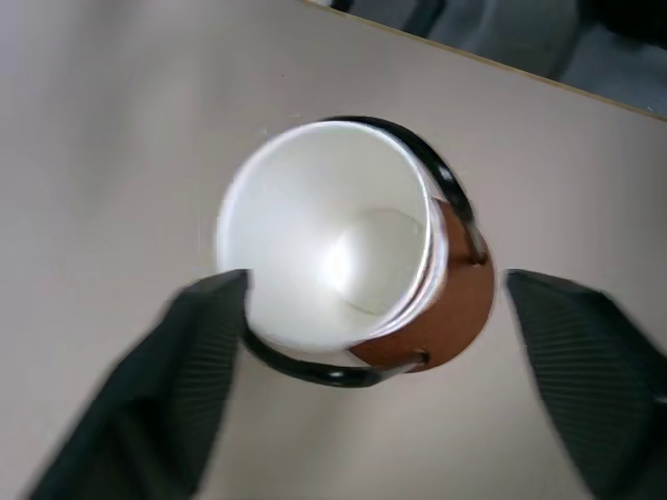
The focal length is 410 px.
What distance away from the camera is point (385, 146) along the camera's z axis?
0.15 metres

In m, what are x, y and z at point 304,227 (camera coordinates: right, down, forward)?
(-0.014, -0.011, 0.196)

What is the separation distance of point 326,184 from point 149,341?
127 millimetres

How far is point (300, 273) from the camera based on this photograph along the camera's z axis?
19.6 centimetres

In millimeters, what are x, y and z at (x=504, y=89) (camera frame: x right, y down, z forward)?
(105, -99, 249)

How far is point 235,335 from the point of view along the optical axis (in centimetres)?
9.1

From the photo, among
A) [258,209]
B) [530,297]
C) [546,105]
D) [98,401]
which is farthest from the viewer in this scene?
[546,105]

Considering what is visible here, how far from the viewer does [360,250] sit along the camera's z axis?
0.704 ft

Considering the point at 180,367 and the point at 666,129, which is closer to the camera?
the point at 180,367

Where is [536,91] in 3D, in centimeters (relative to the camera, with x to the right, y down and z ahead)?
(12.1, -9.6, 24.3)

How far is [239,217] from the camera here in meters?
0.16

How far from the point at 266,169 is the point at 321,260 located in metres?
0.07

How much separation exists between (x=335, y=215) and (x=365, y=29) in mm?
160

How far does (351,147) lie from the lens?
0.16 m

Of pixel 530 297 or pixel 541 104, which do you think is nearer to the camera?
pixel 530 297

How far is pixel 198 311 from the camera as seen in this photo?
7.3 centimetres

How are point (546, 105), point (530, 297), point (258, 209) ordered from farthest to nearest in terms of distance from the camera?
point (546, 105)
point (258, 209)
point (530, 297)

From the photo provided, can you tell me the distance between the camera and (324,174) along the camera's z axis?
0.18 meters

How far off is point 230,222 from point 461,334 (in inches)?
5.55

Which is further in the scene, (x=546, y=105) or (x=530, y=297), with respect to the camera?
(x=546, y=105)

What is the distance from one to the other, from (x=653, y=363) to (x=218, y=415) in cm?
7.5

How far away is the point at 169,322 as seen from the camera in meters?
0.07
